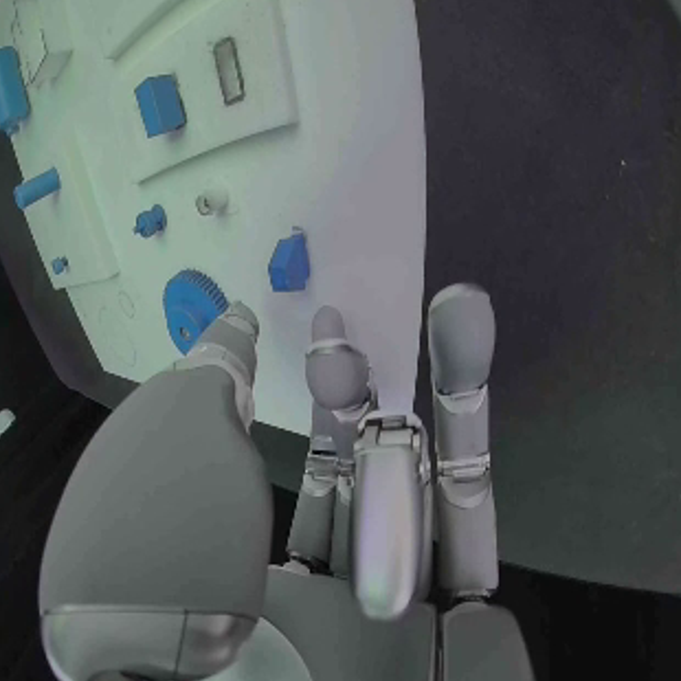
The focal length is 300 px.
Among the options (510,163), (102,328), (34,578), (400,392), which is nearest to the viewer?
(510,163)

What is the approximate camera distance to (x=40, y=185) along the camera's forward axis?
14.1 centimetres

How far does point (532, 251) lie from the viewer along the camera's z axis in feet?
0.39

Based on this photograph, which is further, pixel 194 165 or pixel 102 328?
pixel 102 328

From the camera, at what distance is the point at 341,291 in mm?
154

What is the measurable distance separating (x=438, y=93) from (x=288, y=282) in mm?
89

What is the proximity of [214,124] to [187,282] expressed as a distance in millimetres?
83

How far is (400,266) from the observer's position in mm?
138

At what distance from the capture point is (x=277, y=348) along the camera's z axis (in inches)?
7.45

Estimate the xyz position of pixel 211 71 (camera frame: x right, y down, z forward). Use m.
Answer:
(-0.051, -0.100, 0.109)

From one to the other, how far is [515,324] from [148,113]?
18.7 centimetres

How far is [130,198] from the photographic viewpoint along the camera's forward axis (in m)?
0.17

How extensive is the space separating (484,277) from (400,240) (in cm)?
4.0

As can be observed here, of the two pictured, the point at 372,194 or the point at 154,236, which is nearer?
the point at 372,194

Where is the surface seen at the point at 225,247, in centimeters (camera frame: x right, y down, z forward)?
(-6.5, -4.5, 16.4)

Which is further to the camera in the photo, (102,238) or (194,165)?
(102,238)

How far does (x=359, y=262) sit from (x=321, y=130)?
0.168 ft

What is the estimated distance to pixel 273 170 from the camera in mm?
133

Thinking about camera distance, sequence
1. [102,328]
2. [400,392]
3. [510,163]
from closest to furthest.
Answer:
[510,163] → [400,392] → [102,328]

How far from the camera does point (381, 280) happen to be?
0.475ft

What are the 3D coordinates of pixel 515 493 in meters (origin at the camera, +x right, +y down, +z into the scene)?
(0.123, 0.076, 0.178)

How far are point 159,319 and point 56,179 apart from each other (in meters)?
0.13

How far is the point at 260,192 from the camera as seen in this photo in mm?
141
